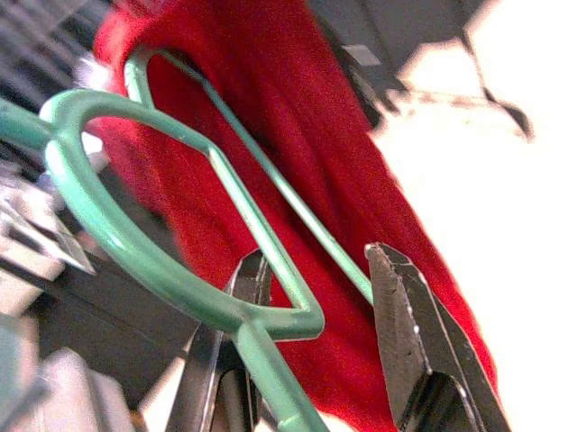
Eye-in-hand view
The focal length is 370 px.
> Kindly provide the distance between the surface at (295,393) and the surface at (64,131).
6.4 cm
> So how much further back is the surface at (170,119) than the surface at (446,359), then?
4.1 cm
> Is the surface at (295,393) located more distant from the camera compared to the surface at (202,151)? Reply YES or NO.
NO
